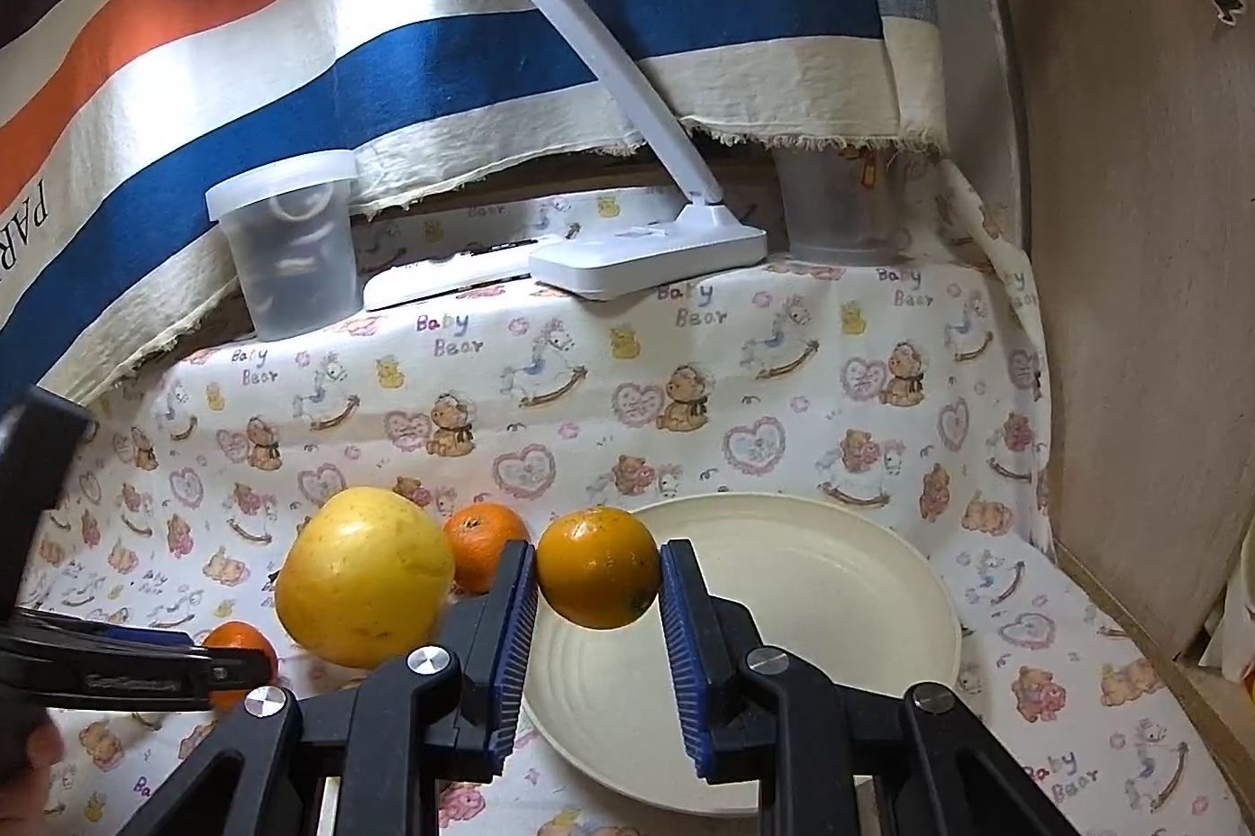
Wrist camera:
Going by the picture, should the cream plate near [832, 598] be shifted left or right to make it less off-centre?
(A) right (B) left
Answer: B
For an observer way out past the small orange fruit near [598, 568] and the white desk lamp near [652, 247], facing the camera, which would be the foreground object, the small orange fruit near [598, 568] or the white desk lamp near [652, 247]?
(A) the small orange fruit (B) the white desk lamp
Answer: B
Someone ordered these by distance from the lens, farthest first: the small orange fruit near [598, 568], then the white desk lamp near [652, 247]. Is that wrong or correct?
(A) wrong (B) correct
Answer: A
